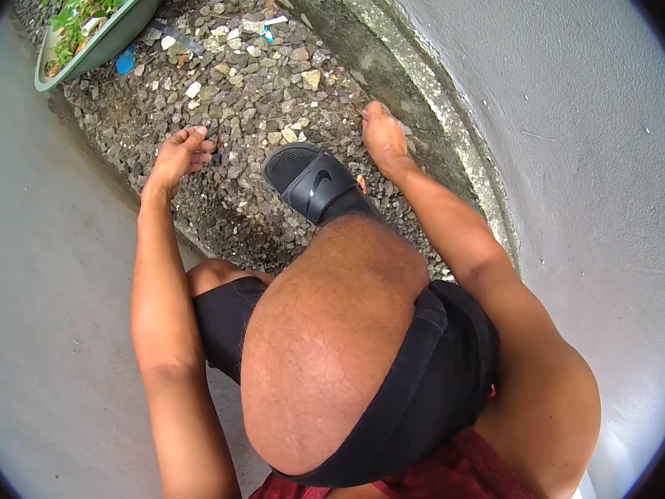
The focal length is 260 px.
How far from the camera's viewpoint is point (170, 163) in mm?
279

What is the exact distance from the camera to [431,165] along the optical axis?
428mm

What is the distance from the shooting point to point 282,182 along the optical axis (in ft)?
1.427

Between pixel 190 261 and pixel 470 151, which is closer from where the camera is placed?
pixel 470 151

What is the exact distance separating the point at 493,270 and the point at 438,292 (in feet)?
0.462

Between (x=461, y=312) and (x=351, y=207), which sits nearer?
(x=461, y=312)

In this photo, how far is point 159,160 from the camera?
280 millimetres

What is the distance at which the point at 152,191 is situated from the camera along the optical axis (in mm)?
264

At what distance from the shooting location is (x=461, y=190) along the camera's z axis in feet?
1.255

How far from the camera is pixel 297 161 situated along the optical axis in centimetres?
42.6

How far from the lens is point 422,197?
357mm

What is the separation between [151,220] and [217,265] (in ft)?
0.359

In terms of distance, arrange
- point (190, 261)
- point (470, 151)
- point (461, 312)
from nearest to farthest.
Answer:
1. point (461, 312)
2. point (470, 151)
3. point (190, 261)

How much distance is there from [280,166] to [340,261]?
13.15 inches

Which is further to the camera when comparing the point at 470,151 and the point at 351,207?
the point at 351,207

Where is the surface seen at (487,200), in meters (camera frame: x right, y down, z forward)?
(0.242, -0.075, 0.342)

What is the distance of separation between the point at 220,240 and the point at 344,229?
0.401 metres

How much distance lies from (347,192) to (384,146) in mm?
110

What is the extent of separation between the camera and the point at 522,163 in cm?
21.9

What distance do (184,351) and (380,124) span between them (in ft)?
1.377

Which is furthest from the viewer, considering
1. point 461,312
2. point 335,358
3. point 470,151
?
point 470,151

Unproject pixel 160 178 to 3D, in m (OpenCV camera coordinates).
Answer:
(-0.225, -0.093, 0.271)

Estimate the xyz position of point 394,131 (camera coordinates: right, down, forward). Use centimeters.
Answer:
(10.6, -19.6, 38.6)
